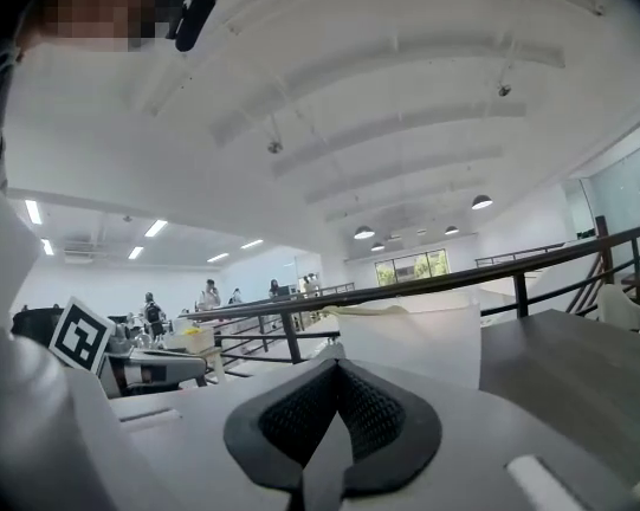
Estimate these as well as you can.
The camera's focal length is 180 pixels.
### camera to the surface at (269, 214) distance pls
(in feet) No need to be exact. Reply in plain English.
12 ft from the camera.

### How far does the surface at (448, 235) lie from the point of view of this shot, in feet? No need to be exact. Reply in plain English.
Close to 19 ft.

### Along the viewing direction, how far away is the surface at (305, 172), in feet? No need to be exact. Reply in plain English.
It's about 13 ft away.

### The surface at (361, 296) or the surface at (359, 319), which one's closer? Reply in plain English.
The surface at (359, 319) is nearer the lens.

### what is distance of the surface at (271, 125) to the camera
(in feet) No need to be exact. Reply in plain English.
That's 8 ft.

### Depth estimate for the surface at (406, 146), please. (in feet) No need to be exact. Reply in plain English.
Estimated at 11 ft.

